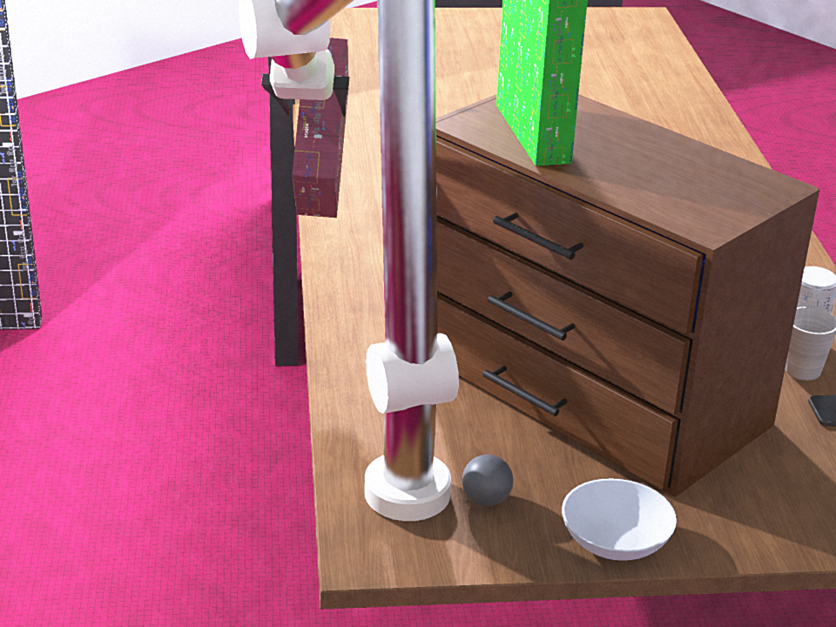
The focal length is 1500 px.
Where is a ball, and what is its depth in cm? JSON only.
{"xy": [488, 480], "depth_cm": 192.0}
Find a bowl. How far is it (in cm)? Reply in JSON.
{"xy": [618, 518], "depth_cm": 194.0}
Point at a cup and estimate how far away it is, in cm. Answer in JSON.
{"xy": [810, 342], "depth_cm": 219.1}
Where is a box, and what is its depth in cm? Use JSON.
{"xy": [320, 146], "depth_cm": 207.8}
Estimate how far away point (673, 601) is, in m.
2.746
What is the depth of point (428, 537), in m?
1.903
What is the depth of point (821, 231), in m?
3.985
